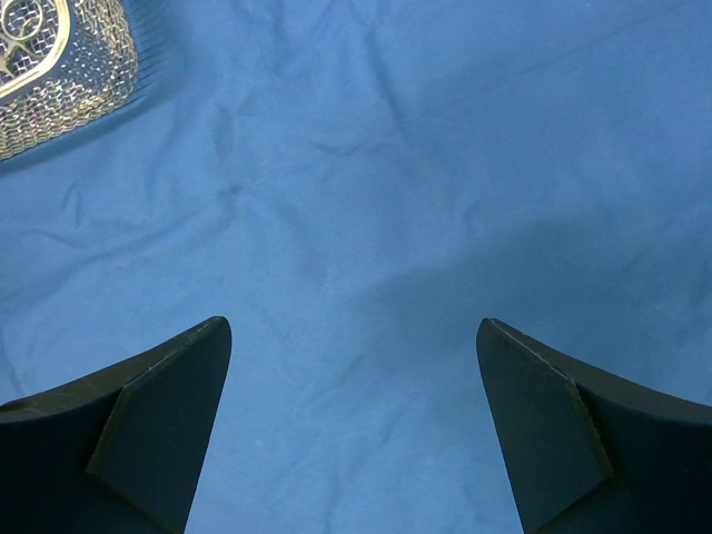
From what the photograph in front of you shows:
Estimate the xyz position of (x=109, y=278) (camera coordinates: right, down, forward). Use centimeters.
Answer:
(-15.8, 0.9, 28.1)

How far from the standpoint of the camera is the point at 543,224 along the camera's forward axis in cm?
23.1

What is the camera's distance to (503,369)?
0.394 feet

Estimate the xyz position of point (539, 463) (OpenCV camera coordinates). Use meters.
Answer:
(0.042, 0.044, 0.097)

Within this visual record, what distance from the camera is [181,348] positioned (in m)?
0.111

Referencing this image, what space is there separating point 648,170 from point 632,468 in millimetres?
205

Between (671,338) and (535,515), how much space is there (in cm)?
17.3

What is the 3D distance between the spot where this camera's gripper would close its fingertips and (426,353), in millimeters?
110

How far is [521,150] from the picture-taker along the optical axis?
0.231 meters

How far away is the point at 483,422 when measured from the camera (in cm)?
24.2

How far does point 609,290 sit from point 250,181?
0.679ft

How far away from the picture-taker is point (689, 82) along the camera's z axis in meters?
0.214

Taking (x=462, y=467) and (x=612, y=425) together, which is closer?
(x=612, y=425)

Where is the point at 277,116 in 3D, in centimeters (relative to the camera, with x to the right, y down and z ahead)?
(-4.4, -8.7, 25.5)

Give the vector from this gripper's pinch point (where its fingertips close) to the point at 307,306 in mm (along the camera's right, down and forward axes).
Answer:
(-24, 5, 108)

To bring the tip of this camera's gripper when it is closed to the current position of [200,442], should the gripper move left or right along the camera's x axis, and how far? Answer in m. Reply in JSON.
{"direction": "left", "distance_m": 0.040}

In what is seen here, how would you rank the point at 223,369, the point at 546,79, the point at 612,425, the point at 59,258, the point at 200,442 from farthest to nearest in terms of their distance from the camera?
the point at 59,258
the point at 546,79
the point at 223,369
the point at 200,442
the point at 612,425

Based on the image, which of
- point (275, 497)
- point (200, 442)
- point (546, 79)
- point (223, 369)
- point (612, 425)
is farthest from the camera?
point (275, 497)

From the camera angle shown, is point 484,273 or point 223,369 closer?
point 223,369

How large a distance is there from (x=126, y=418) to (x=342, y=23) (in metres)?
0.234

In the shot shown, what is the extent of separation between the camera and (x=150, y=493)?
0.093 meters

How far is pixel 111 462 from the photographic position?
0.258 ft

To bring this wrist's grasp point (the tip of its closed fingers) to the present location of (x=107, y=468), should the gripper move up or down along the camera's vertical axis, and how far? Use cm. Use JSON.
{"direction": "down", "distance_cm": 1.8}

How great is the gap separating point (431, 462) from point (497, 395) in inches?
5.64

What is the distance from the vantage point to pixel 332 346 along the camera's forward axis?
256mm

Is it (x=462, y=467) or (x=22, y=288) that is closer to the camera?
(x=462, y=467)

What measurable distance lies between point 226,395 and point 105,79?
200mm
